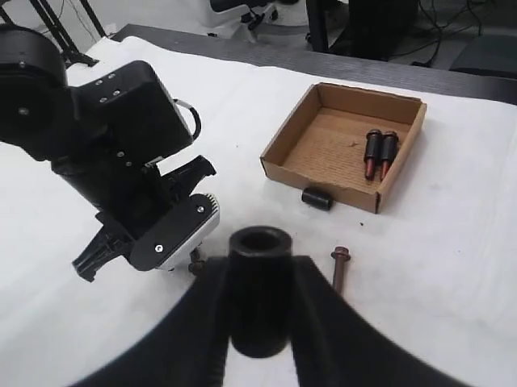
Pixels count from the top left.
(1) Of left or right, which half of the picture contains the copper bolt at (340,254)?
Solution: right
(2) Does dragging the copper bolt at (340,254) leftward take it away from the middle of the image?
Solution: no
